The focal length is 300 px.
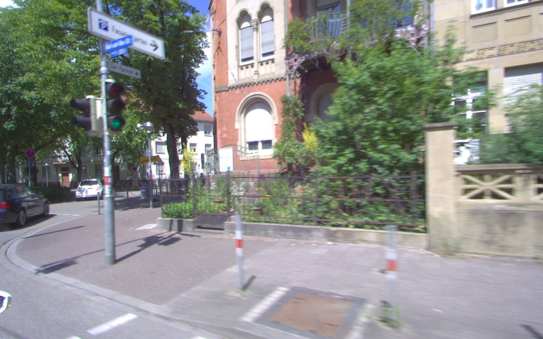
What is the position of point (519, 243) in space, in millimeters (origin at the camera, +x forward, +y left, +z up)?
(4411, -3725, -1070)

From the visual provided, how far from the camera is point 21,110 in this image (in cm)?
1904

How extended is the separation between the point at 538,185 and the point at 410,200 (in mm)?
1911

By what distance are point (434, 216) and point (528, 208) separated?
1.25 metres

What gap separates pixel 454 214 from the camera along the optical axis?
476cm

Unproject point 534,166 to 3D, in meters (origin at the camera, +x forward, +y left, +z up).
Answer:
(4.33, -3.86, 0.04)

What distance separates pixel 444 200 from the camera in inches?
191

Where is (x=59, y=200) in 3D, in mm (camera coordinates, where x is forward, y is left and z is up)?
(21524, 15029, -2150)

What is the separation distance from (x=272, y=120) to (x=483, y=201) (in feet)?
30.6

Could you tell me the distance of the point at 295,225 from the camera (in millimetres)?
6268

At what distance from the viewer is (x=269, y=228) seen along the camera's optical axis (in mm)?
6387

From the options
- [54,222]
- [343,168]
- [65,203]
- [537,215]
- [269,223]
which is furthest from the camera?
[65,203]

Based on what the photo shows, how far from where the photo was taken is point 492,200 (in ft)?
15.2

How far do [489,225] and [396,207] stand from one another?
1409 mm

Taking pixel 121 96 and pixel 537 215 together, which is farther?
pixel 121 96

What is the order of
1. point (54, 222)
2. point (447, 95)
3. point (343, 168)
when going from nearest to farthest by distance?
point (447, 95) → point (343, 168) → point (54, 222)

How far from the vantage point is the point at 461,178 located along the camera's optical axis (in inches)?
189

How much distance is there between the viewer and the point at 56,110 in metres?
19.5

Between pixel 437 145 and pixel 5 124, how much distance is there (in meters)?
25.9

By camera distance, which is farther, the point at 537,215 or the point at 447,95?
the point at 447,95

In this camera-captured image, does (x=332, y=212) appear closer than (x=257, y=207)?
Yes

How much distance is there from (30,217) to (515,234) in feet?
46.4

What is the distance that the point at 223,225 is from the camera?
7.16 meters
